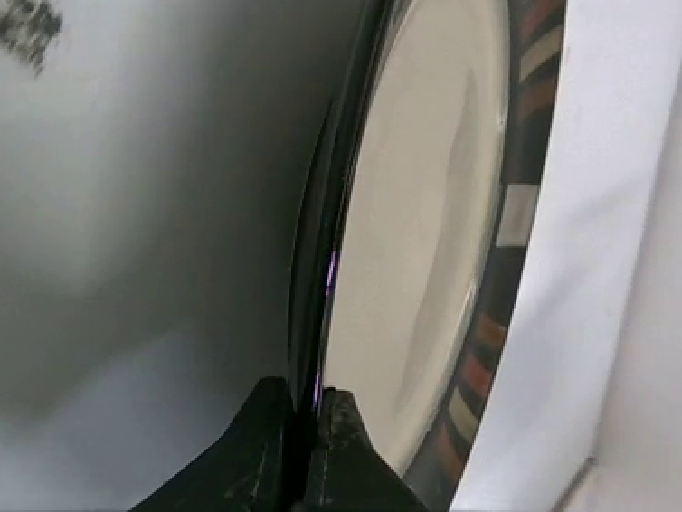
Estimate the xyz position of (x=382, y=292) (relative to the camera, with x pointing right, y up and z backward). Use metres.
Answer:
(0.013, -0.012, -0.224)

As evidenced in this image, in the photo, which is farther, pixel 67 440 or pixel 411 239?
pixel 411 239

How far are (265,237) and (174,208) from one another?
0.110ft

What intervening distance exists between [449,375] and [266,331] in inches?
4.31

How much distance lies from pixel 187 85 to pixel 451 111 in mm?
107

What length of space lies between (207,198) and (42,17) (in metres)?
0.054

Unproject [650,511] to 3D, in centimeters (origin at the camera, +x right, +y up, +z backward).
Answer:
(29.4, -24.2, -65.5)

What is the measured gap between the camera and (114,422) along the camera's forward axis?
155 mm

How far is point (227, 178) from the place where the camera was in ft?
0.554

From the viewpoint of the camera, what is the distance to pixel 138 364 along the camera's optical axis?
0.158 m

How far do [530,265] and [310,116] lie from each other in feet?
0.706

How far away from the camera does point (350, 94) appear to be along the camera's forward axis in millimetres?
118

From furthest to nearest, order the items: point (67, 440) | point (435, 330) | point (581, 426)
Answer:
point (581, 426) > point (435, 330) > point (67, 440)

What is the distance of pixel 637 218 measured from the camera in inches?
22.86

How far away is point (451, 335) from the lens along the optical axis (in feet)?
0.906

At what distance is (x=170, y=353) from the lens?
0.165 meters

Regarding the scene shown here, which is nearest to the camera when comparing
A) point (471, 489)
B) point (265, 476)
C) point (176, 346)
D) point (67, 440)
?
point (265, 476)

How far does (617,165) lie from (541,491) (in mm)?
253

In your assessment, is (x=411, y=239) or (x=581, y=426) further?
(x=581, y=426)

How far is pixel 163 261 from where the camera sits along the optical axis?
15.8 centimetres

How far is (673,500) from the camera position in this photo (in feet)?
2.101

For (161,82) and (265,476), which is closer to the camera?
(265,476)

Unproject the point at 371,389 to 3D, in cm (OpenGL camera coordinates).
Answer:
(1.0, -4.4, -22.9)
